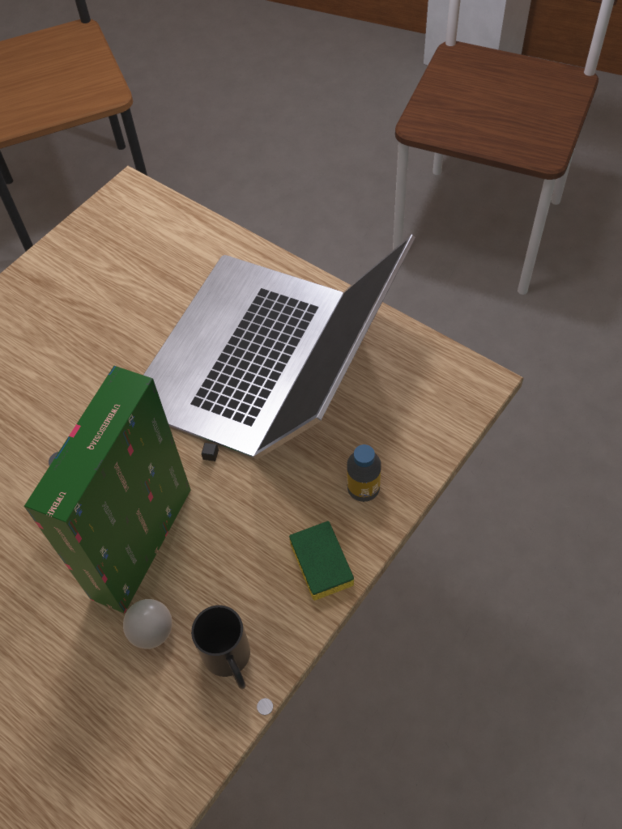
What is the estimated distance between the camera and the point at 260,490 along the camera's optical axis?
1.351 meters

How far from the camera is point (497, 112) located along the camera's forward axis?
2249 mm

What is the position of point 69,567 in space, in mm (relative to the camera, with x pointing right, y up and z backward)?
(-319, -203, -1164)

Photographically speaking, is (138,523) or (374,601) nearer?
(138,523)

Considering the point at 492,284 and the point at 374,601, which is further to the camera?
the point at 492,284

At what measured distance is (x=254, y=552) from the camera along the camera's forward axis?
1297 millimetres

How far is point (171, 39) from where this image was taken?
3.218 meters

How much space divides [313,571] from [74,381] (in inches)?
21.13

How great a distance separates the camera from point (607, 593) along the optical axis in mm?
2036

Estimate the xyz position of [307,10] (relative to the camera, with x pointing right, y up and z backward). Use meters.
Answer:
(-0.014, 1.505, -3.278)

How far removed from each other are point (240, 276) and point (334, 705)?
0.969 meters

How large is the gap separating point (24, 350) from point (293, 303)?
0.469 meters

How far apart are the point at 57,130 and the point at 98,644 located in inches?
61.52

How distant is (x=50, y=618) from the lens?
1.256 metres

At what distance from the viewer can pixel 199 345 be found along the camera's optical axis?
148.9cm

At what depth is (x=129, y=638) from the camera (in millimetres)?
1190

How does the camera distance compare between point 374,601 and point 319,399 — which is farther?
point 374,601

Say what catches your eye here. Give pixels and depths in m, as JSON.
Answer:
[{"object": "coin", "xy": [265, 706], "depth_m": 1.176}, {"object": "laptop", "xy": [264, 352], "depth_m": 1.474}]
